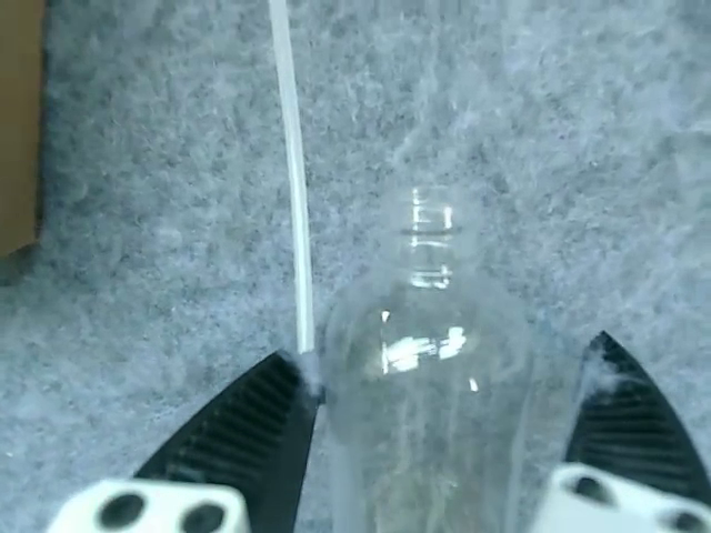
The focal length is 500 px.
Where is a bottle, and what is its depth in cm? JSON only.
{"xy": [428, 365], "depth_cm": 11.6}
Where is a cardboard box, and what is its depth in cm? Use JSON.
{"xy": [20, 16], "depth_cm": 9.5}
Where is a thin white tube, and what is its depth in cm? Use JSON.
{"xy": [282, 41], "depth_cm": 10.5}
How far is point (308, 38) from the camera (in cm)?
10.4
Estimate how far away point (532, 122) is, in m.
0.106
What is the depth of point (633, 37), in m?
0.099
